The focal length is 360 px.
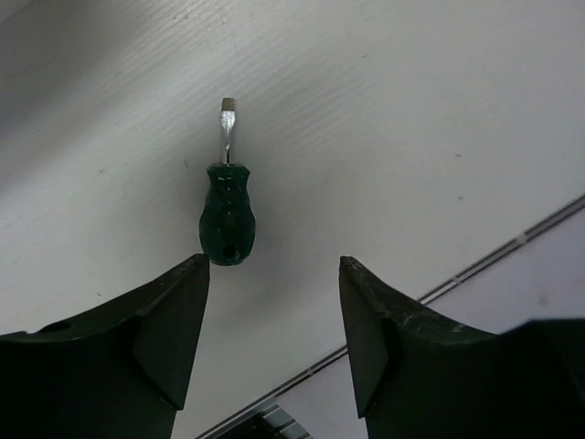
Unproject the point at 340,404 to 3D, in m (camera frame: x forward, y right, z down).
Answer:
(0.340, 0.052, 0.173)

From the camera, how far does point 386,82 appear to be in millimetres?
225

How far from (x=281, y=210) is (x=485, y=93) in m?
0.162

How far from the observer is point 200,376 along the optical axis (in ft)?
0.950

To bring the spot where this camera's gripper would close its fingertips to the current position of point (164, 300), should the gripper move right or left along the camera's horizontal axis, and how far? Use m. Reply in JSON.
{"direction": "left", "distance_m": 0.027}

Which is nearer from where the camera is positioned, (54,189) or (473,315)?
(54,189)

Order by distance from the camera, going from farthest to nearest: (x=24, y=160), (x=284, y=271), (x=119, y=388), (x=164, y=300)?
1. (x=284, y=271)
2. (x=24, y=160)
3. (x=164, y=300)
4. (x=119, y=388)

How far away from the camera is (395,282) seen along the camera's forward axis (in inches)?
11.61

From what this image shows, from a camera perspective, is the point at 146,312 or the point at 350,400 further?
the point at 350,400

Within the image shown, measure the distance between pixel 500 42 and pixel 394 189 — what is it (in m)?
0.115

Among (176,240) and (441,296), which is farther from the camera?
(441,296)

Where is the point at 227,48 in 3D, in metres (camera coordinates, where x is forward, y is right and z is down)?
(0.197, -0.032, -0.096)

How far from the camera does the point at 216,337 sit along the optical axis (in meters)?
0.277

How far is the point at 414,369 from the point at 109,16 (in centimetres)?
20.7

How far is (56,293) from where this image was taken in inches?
9.16

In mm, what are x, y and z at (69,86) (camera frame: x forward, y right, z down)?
(187, -114, -72)

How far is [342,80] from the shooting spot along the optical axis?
0.218 m

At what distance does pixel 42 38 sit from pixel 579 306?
492 mm

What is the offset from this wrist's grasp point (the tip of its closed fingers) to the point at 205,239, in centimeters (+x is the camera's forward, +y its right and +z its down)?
(6.4, -4.2, -0.7)

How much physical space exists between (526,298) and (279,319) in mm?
241

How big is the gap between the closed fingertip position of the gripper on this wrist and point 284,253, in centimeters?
11.1

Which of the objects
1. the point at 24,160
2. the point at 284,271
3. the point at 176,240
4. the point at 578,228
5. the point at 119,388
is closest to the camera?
the point at 119,388

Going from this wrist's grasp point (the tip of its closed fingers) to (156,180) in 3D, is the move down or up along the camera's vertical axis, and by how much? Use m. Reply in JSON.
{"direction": "up", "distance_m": 0.042}

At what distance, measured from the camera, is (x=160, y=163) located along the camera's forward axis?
8.42 inches

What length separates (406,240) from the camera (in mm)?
280

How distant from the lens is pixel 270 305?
27.6 centimetres

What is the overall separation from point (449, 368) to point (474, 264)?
295 mm
